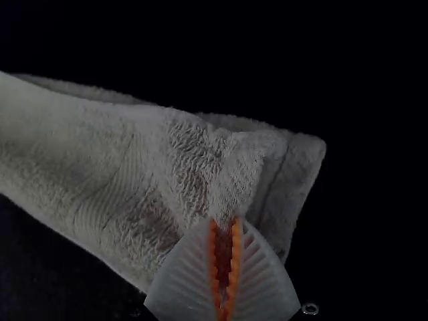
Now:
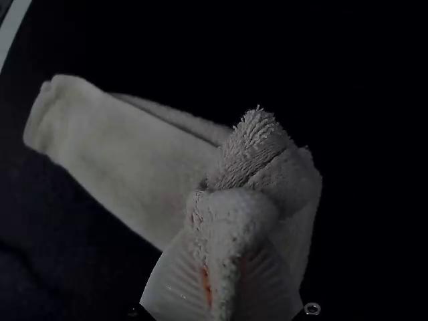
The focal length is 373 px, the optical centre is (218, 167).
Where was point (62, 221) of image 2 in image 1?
out of view
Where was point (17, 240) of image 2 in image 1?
out of view
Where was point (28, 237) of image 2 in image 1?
out of view
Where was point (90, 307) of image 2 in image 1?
out of view
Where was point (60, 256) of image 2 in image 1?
out of view
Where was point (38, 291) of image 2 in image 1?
out of view
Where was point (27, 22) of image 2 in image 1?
out of view
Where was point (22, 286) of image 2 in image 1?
out of view
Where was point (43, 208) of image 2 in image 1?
out of view
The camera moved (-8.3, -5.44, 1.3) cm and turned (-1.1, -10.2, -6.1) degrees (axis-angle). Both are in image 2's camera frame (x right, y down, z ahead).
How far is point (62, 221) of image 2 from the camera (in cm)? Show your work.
Match in image 1: out of view, so can't triangulate
Depth ≈ 34.3 cm
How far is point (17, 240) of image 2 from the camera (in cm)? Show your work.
Match in image 1: out of view, so can't triangulate
Depth ≈ 39.2 cm
